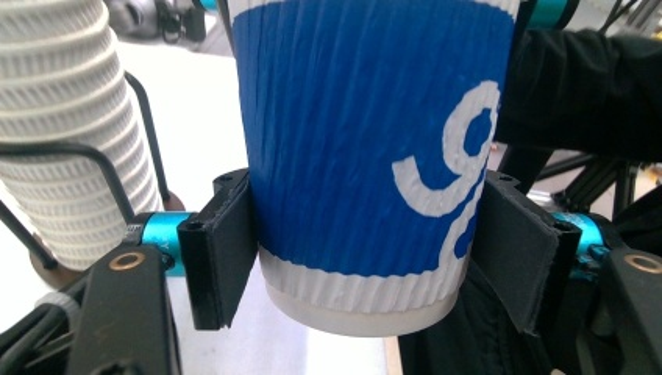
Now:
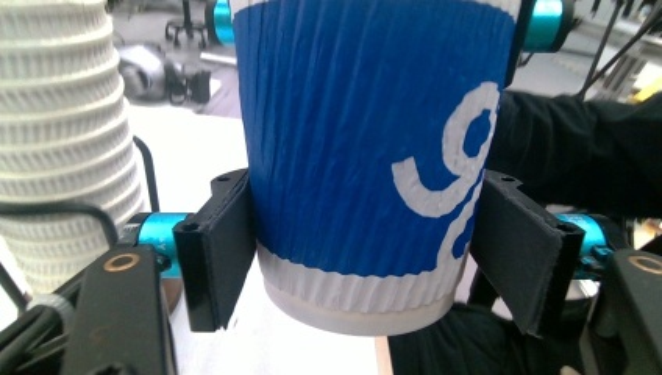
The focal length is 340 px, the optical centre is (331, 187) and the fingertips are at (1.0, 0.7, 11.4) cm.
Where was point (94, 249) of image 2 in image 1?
[95, 191]
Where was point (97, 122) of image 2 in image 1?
[85, 57]
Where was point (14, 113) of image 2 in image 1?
[5, 43]
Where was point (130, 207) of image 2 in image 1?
[128, 148]
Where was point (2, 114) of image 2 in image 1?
out of view
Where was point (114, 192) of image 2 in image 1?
[110, 133]
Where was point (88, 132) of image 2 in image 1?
[75, 66]
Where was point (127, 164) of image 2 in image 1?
[120, 103]
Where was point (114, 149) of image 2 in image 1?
[105, 86]
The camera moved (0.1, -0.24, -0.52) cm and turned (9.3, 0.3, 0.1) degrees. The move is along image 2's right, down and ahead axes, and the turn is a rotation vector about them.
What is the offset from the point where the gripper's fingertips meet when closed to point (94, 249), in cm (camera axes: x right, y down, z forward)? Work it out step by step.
In image 1: (95, 191)
Lens distortion: small
Corrected for the turn = (95, 191) rotated by (-9.3, -0.3, -0.1) degrees = (89, 247)
Shift in x = 89 - 94 = -5 px, too small to triangulate
Depth ≈ 19.6 cm
Right of the camera = (x - centre x) · depth / focal length = (94 - 331) · 19.6 / 340 = -13.7 cm
Down from the camera = (y - centre y) · depth / focal length = (249 - 187) · 19.6 / 340 = 3.6 cm
Offset = (right, down, depth) - fingertips = (-13.7, 3.6, 19.6) - (1.0, 0.7, 11.4) = (-14.7, 2.9, 8.2) cm
Would the fingertips close on that exact spot? no
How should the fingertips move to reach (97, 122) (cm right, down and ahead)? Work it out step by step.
In image 1: (85, 57)
Lens distortion: small
Corrected for the turn = (85, 57) rotated by (-9.3, -0.3, -0.1) degrees = (94, 117)
Shift in y = 117 - 122 = -5 px, too small to triangulate
Depth ≈ 16.8 cm
Right of the camera = (x - centre x) · depth / focal length = (97 - 331) · 16.8 / 340 = -11.6 cm
Down from the camera = (y - centre y) · depth / focal length = (122 - 187) · 16.8 / 340 = -3.2 cm
Offset = (right, down, depth) - fingertips = (-11.6, -3.2, 16.8) - (1.0, 0.7, 11.4) = (-12.6, -3.9, 5.4) cm
Would the fingertips close on that exact spot? no
